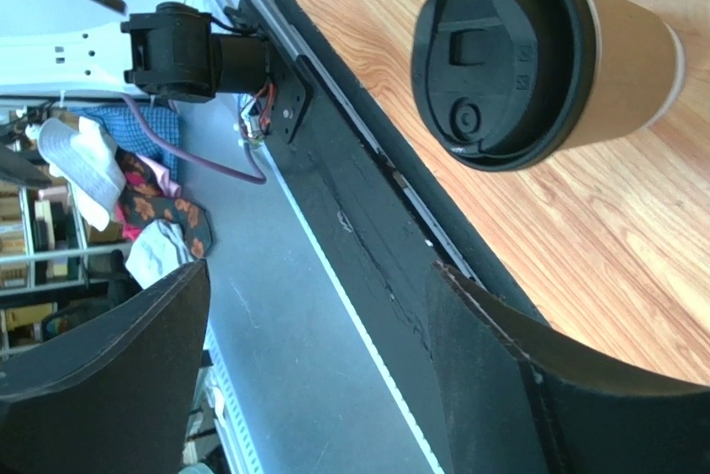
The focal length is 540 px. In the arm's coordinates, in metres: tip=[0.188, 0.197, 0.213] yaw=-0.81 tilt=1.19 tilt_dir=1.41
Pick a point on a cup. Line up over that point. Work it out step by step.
Cup: at (543, 58)
Spot straight below the gripper: (676, 231)
Gap right in the picture ≈ 0.001 m
Gap up in the picture ≈ 0.069 m
Picture right, in the arm's axes = (cos(yaw), sin(yaw)) = (cos(-0.81), sin(-0.81)) = (0.689, -0.724)
Picture up, in the arm's axes = (-sin(yaw), cos(yaw)) = (0.724, 0.689)
Move = gap right × picture right + gap up × picture up = 0.001 × (0.689, -0.724) + 0.069 × (0.724, 0.689) = (0.051, 0.047) m
Goal = tip + move = (0.188, 0.197) + (0.051, 0.047) = (0.239, 0.244) m
Length of the move = √(0.051² + 0.047²) = 0.069 m
Lined up to begin with (within 0.02 m)? 0.069 ≥ 0.02, so no
